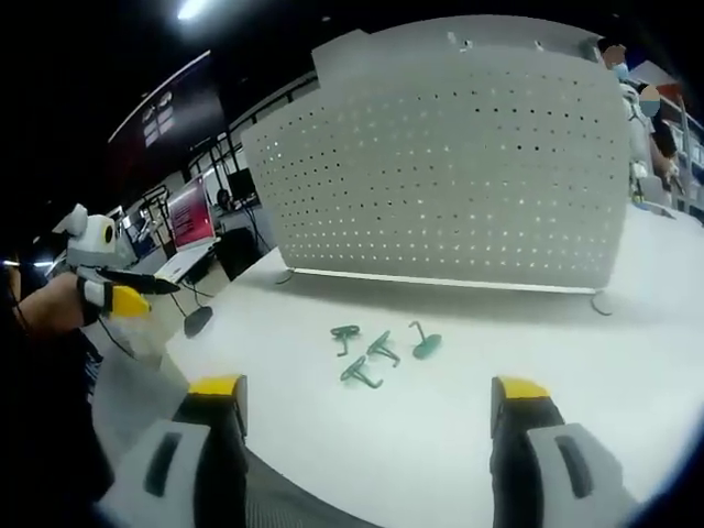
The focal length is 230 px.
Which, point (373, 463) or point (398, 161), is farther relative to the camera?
point (398, 161)

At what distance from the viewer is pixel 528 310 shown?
29.0 cm

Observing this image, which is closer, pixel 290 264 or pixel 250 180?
pixel 290 264

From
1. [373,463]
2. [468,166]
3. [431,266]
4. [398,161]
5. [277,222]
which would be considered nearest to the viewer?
[373,463]

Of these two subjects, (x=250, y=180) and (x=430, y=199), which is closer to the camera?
(x=430, y=199)

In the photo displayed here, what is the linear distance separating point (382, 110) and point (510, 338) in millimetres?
367

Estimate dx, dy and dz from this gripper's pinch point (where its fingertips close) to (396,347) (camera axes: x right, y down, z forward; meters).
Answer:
(0.031, 0.052, 0.181)

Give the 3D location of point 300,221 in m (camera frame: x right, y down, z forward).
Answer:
(-0.138, -0.103, 0.475)

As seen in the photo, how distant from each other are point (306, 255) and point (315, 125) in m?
0.292

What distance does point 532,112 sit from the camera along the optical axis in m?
0.186

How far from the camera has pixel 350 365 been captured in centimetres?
29.7

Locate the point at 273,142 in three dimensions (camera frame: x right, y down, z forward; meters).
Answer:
(-0.184, -0.254, 0.386)

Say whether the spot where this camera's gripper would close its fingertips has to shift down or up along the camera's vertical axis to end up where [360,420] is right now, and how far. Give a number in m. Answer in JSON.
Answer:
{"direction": "down", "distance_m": 0.115}

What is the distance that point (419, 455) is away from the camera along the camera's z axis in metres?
0.172

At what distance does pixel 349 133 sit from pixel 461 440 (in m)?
0.432

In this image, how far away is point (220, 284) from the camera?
100.69 inches

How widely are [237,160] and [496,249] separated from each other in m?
5.861

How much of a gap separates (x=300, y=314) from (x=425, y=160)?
1.122 ft

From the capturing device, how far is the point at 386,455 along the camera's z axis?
180 mm

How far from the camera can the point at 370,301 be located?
0.410 m

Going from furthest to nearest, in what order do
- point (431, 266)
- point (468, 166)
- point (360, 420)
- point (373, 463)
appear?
point (431, 266)
point (468, 166)
point (360, 420)
point (373, 463)

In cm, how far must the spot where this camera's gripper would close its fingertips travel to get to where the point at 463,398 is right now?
15.9

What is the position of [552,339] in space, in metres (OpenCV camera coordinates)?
(0.256, 0.095, 0.232)

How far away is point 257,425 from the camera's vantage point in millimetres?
231

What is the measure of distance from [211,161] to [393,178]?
19.683 feet

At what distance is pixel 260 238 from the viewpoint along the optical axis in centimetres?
251.0

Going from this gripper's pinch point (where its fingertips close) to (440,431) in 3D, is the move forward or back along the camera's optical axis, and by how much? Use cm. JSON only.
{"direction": "forward", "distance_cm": 6.2}
